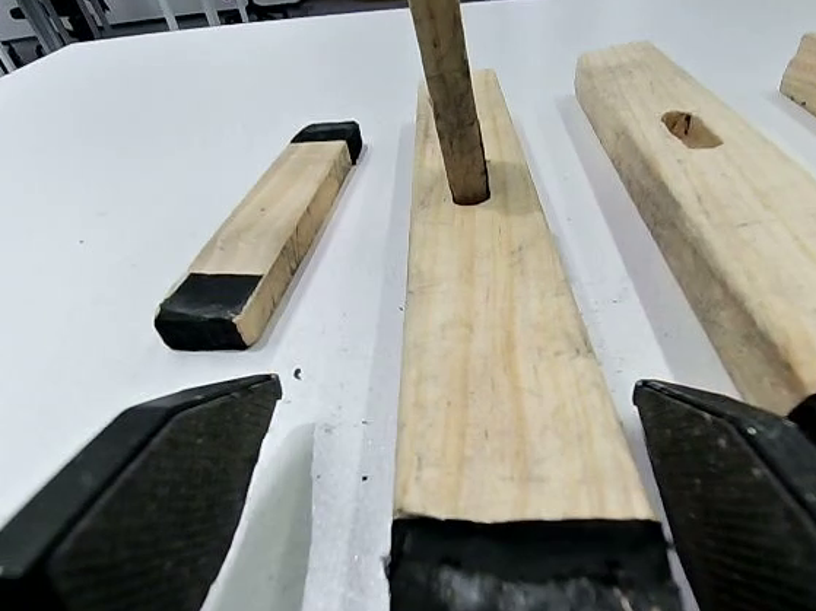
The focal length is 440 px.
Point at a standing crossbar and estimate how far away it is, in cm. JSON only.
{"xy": [448, 96], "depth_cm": 10.6}
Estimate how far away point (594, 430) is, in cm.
7.5
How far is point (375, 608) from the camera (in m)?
0.08
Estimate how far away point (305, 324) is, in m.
0.13
